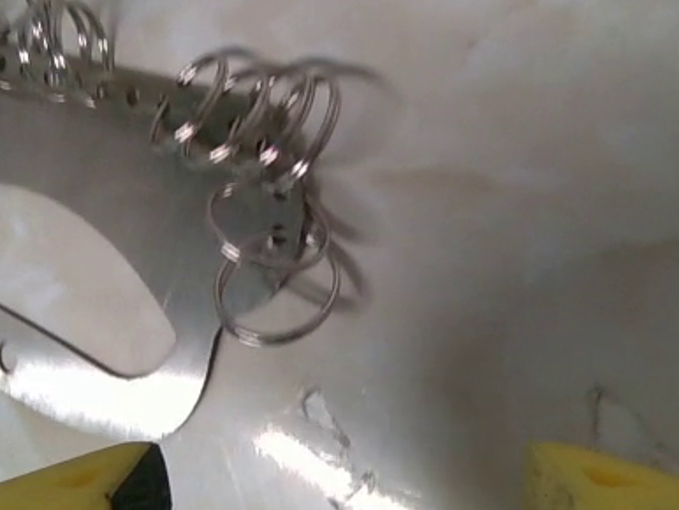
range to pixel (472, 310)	114 mm
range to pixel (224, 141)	140 mm
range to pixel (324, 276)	128 mm
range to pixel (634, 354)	102 mm
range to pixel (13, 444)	172 mm
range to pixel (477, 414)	114 mm
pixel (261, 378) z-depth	135 mm
